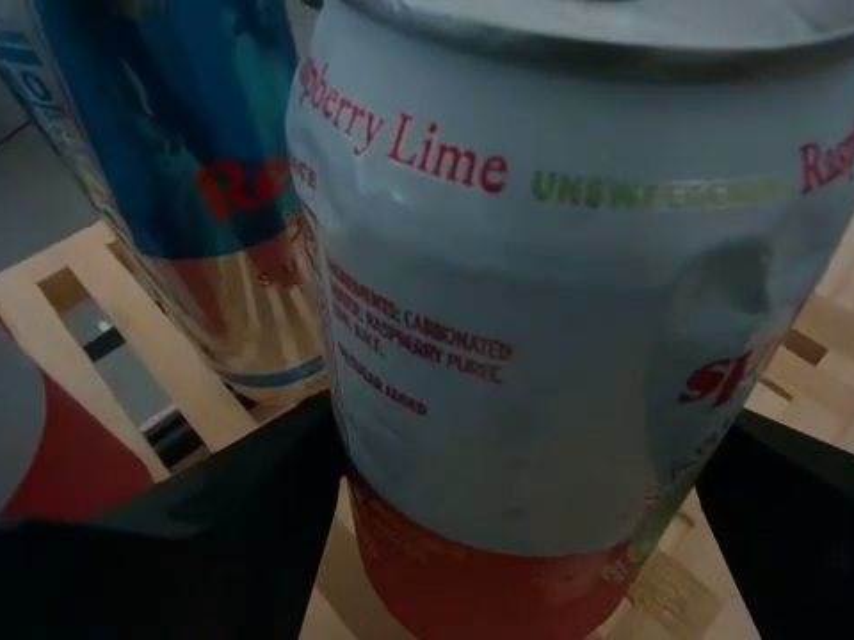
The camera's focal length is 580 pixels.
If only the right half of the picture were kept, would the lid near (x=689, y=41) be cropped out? no
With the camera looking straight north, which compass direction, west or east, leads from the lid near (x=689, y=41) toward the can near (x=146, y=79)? west
